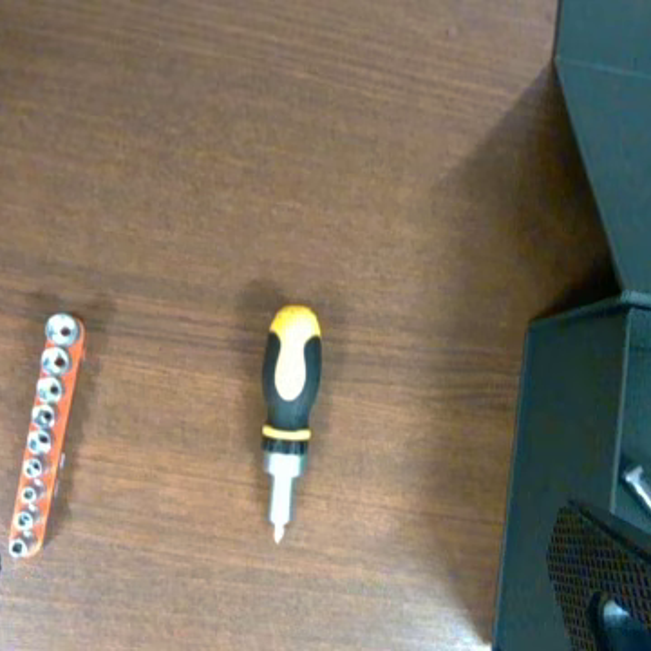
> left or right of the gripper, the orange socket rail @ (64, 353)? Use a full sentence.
To reach the orange socket rail, the hand has to go left.
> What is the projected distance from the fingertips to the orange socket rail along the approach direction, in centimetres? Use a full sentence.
Along the tool axis, the orange socket rail sits beyond the tool tip by 18.6 centimetres.
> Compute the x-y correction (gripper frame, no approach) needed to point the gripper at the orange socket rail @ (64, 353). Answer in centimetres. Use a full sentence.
It's 10.6 centimetres left and 6.9 centimetres down in the gripper's frame.
